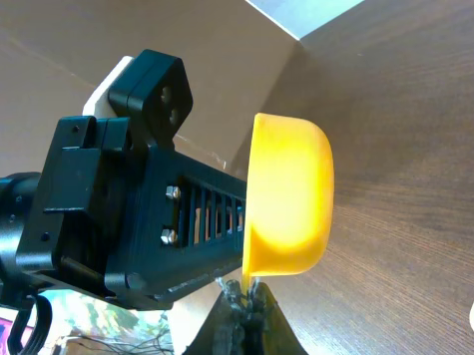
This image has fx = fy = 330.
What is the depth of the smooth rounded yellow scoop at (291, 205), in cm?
10.2
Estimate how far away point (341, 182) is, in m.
0.429
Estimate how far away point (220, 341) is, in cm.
6.1
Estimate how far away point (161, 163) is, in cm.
14.9
